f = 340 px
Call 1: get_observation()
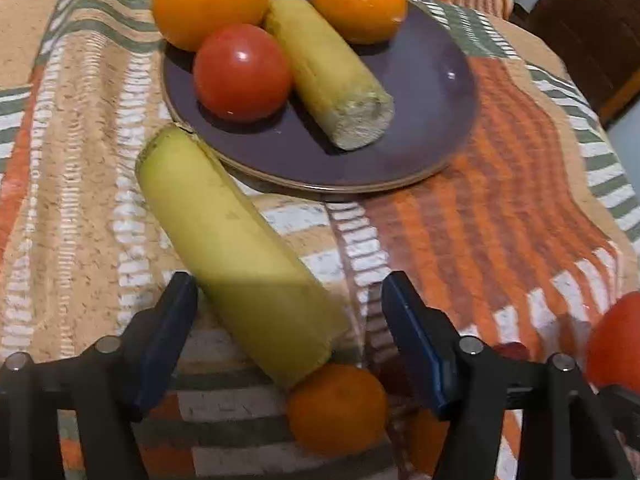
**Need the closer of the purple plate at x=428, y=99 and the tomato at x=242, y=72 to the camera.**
the tomato

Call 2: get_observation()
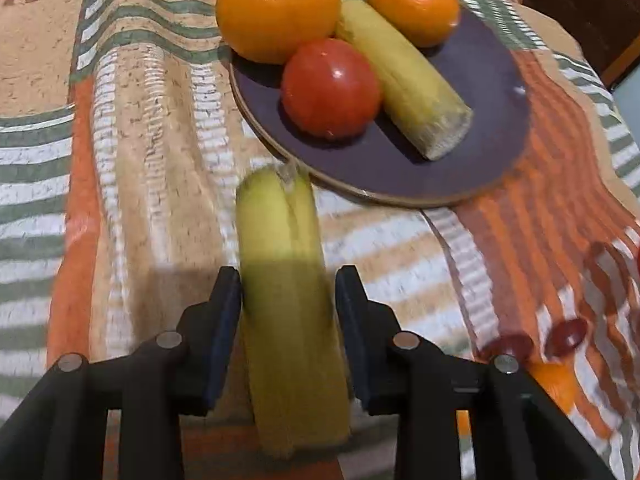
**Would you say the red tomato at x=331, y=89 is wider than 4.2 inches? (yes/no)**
no

